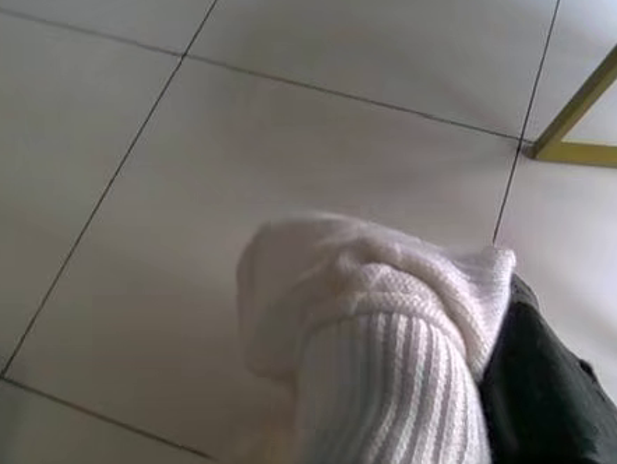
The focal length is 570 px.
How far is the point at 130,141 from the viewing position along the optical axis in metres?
0.891

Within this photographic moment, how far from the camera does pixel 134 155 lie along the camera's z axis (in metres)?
0.883

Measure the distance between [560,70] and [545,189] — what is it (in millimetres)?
202

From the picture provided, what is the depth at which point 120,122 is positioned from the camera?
0.903 meters

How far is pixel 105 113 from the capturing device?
910mm

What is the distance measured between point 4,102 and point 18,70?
59 millimetres

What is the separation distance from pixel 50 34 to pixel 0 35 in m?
0.085

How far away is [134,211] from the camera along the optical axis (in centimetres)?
85.5

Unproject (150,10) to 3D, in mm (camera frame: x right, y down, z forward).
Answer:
(-259, -364, 968)

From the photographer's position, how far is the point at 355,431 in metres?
0.071

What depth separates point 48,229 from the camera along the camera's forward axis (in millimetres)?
863

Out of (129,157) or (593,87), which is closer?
(593,87)

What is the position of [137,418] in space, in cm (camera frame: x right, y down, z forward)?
(-22.5, 24.8, 74.6)

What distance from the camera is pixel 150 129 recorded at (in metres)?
0.893

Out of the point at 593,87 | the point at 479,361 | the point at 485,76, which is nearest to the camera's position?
the point at 479,361

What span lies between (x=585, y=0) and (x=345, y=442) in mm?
1000

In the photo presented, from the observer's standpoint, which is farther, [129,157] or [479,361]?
[129,157]

